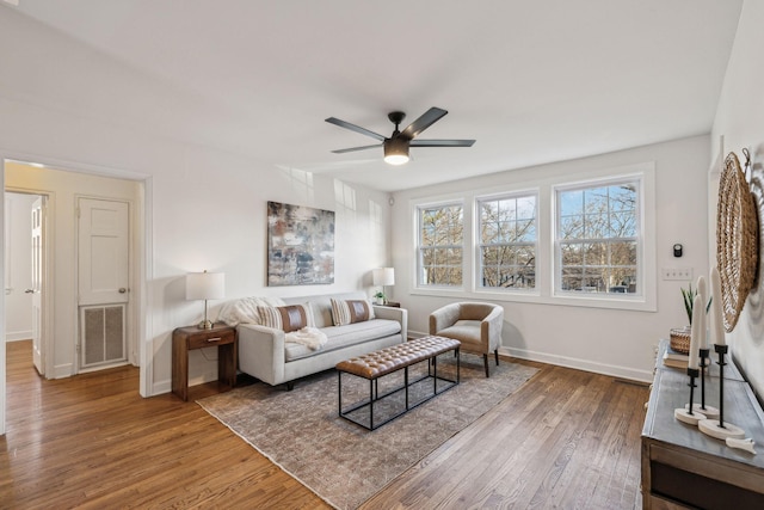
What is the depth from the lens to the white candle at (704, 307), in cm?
140.1
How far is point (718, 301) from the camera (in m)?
1.31
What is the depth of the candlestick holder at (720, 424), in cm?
119.6
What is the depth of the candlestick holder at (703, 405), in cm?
135.2
